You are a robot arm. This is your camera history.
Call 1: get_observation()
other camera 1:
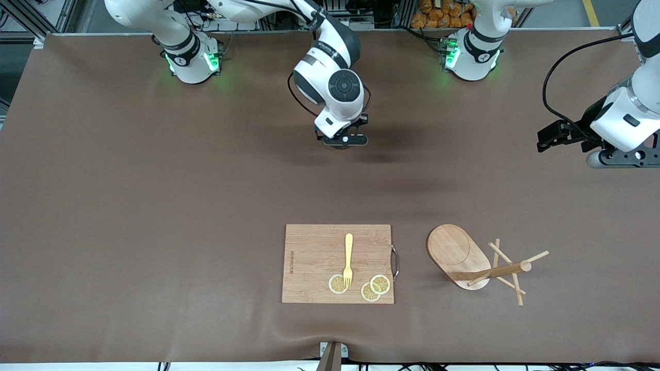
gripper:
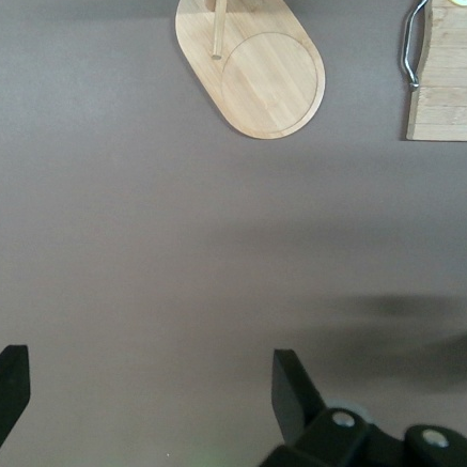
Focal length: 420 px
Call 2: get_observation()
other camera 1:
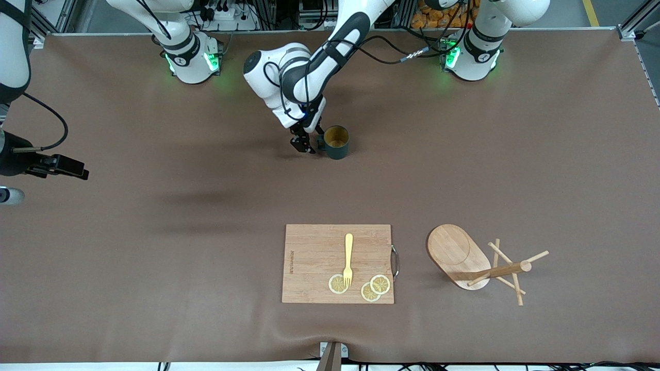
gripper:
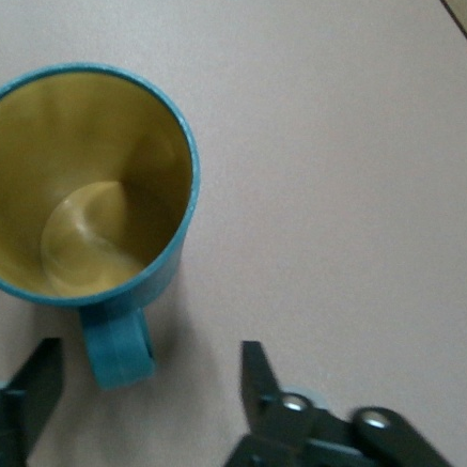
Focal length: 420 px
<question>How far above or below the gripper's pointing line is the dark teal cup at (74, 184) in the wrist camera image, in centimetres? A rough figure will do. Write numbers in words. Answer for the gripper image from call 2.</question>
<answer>up seven centimetres</answer>
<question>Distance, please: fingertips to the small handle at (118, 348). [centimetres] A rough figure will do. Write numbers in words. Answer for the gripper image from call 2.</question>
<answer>five centimetres</answer>
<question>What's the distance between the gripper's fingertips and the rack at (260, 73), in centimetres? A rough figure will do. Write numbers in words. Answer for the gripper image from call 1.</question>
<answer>forty-four centimetres</answer>
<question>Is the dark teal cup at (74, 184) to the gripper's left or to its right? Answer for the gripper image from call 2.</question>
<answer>left</answer>
